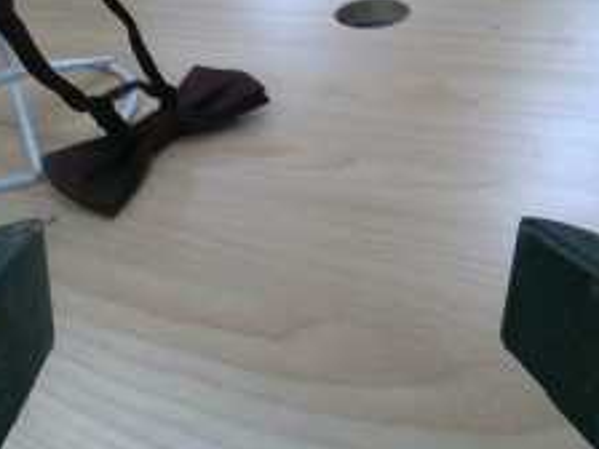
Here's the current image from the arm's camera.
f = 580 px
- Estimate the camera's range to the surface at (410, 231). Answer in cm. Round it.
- Roughly 24 centimetres.
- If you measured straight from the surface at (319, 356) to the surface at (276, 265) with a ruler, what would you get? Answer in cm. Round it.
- Roughly 5 centimetres.
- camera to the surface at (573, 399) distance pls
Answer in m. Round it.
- Roughly 0.09 metres.
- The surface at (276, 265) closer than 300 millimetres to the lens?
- Yes.
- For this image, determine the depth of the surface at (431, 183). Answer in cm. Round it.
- Roughly 27 centimetres.
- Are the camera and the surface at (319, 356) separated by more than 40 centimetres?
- No.
